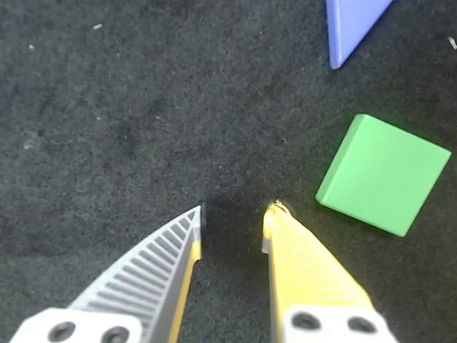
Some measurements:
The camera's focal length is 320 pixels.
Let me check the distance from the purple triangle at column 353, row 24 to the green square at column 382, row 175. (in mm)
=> 57 millimetres
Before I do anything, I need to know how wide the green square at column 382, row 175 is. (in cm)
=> 3.9 centimetres
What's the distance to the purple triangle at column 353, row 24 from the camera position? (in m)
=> 0.119 metres
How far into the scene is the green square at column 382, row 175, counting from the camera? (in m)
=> 0.127 metres
